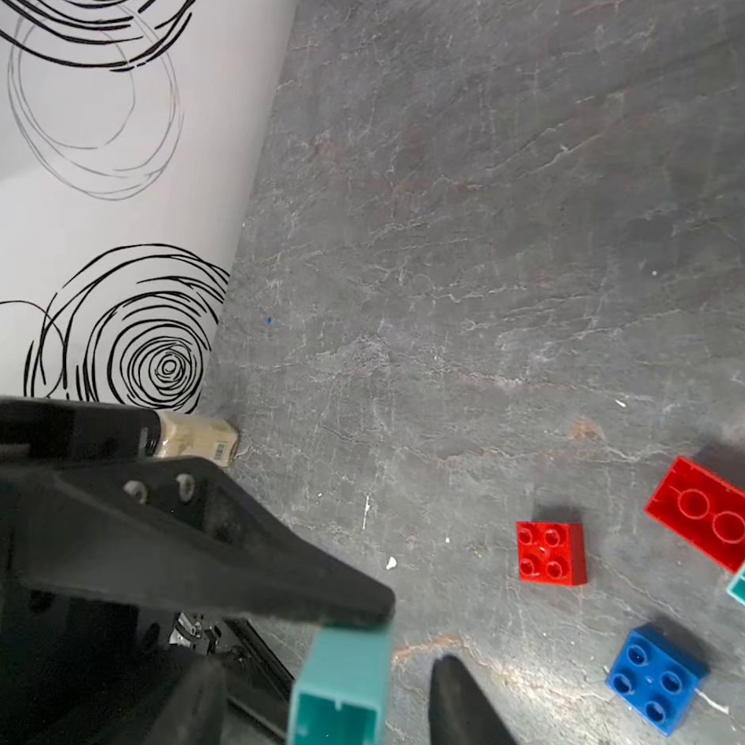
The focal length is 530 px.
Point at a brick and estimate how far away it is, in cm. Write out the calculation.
Position in the image: (339, 726)
Edges: (288, 730), (380, 739)
Apparent span = sqrt((380 - 288)^2 + (739 - 730)^2) = 92 px
Physical span: about 1.5 cm
Depth = focal length * physical span / apparent span = 530 * 1.5 / 92 = 8.6 cm
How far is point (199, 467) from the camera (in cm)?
15.2
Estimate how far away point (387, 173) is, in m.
0.48
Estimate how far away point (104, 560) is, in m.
0.10
